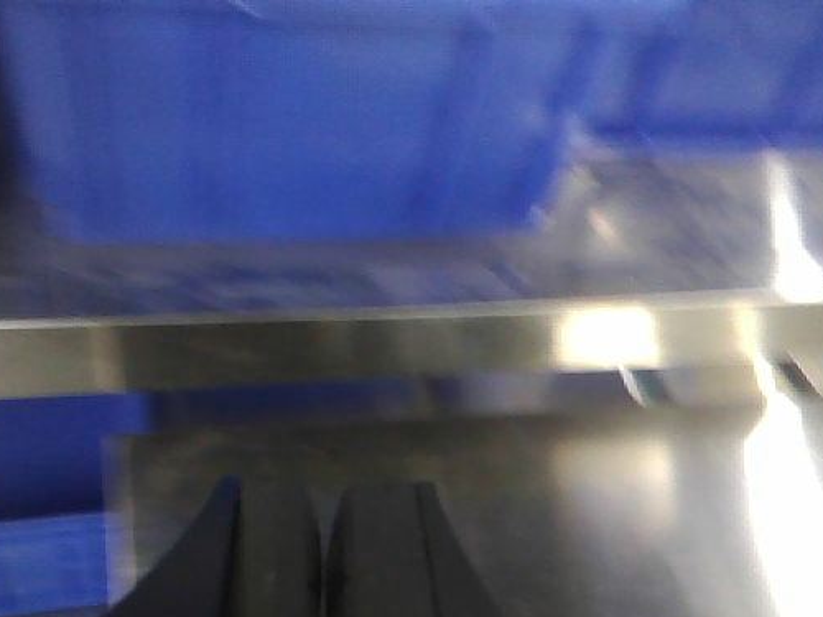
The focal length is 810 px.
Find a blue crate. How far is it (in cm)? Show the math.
Pixel: (176, 119)
Opposite edges: (13, 120), (575, 120)
Apparent size = 575 - 13 = 562 px
Actual size ~ 33.1 cm
Distance = focal length * actual size / apparent size = 810 * 33.1 / 562 = 47.7 cm
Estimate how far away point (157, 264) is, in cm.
45.2
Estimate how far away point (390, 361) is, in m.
0.484
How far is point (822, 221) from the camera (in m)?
0.590
